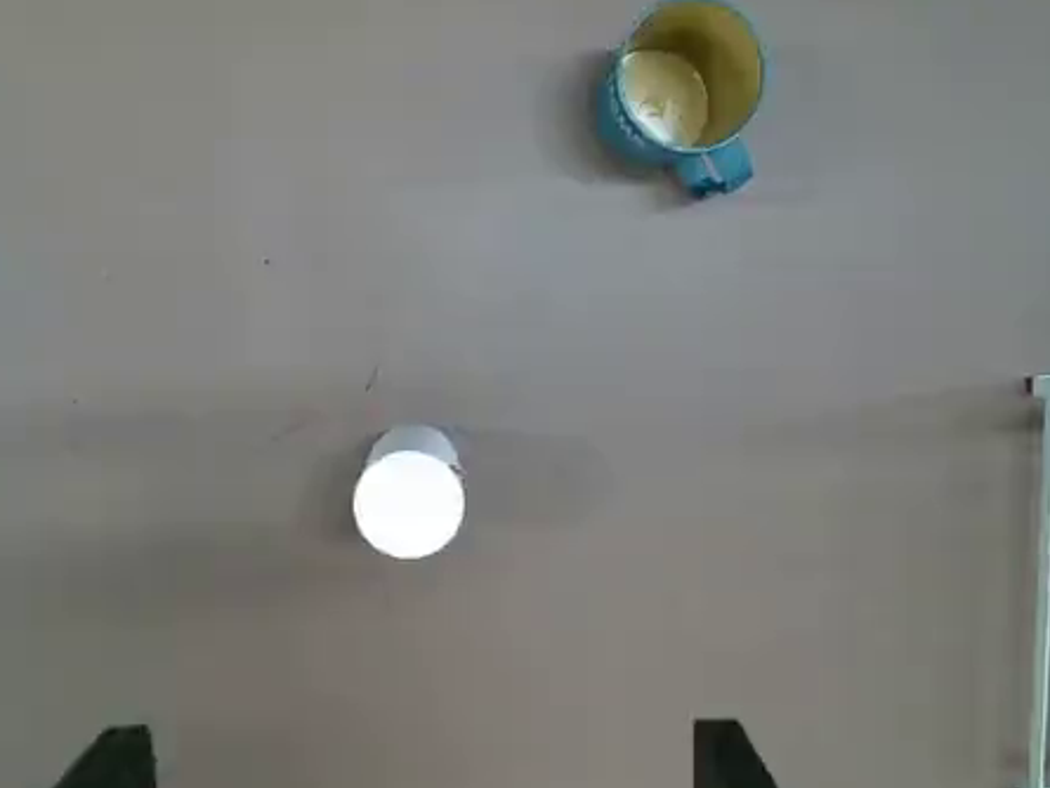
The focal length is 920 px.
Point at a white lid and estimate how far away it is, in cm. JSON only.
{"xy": [409, 496], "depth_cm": 48.2}
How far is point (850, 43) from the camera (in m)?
0.570
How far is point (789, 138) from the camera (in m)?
0.576
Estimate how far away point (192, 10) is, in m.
0.551
